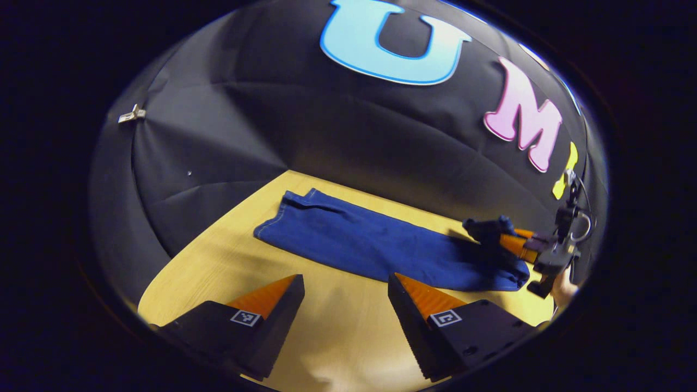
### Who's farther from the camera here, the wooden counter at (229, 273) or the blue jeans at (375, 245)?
Farther: the blue jeans

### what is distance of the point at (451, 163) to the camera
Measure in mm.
That's 379 millimeters.

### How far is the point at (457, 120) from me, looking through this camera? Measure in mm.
The depth is 294 millimeters.

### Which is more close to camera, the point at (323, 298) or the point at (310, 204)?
The point at (323, 298) is closer.

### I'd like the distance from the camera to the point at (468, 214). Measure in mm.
Close to 494 millimeters.

